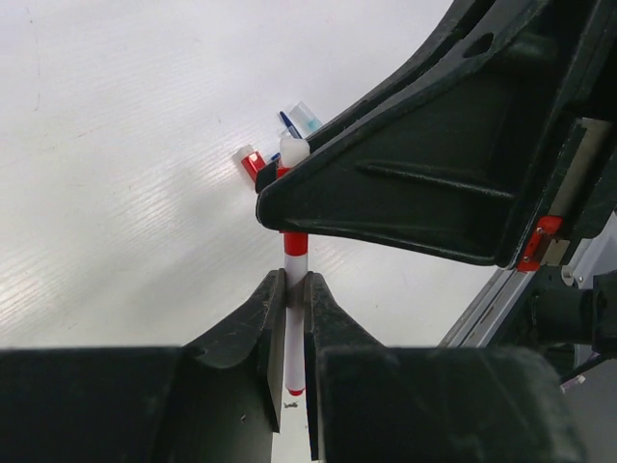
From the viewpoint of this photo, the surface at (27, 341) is 21 cm away.
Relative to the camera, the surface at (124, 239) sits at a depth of 25 cm.
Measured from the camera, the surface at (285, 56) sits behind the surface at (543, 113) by 23 cm.
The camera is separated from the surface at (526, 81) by 11 cm.
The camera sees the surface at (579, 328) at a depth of 39 cm.
